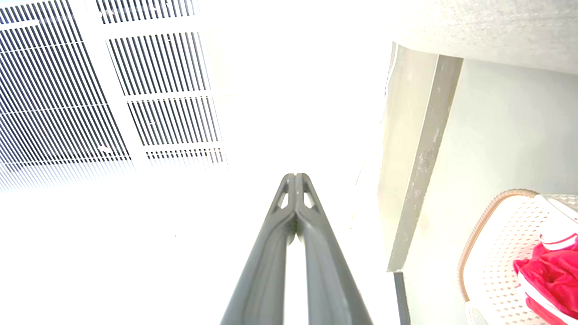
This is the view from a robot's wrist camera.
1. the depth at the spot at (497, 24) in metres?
0.156 m
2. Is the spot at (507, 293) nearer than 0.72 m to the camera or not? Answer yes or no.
Yes
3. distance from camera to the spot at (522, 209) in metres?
0.357 m
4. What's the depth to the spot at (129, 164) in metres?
1.052 m
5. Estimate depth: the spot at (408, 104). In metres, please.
0.746 m
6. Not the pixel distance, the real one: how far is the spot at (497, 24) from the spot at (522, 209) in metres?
0.362 m
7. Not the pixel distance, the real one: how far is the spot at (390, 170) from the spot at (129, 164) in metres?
1.203 m
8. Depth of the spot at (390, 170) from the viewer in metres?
0.918 m
